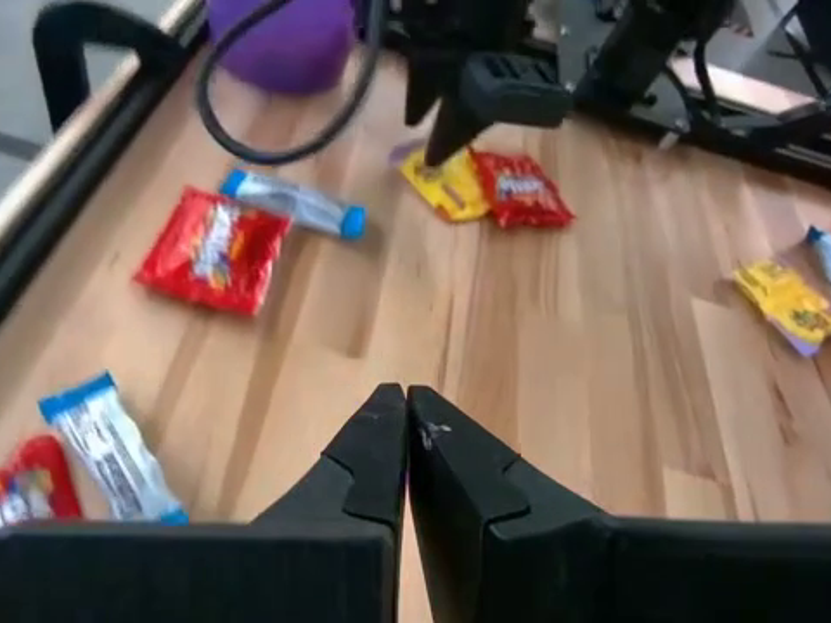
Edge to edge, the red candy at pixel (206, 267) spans 2.7 inches.
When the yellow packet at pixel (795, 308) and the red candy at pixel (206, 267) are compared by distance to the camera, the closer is the red candy.
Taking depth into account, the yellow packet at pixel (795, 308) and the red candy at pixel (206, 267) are 16.4 inches apart.
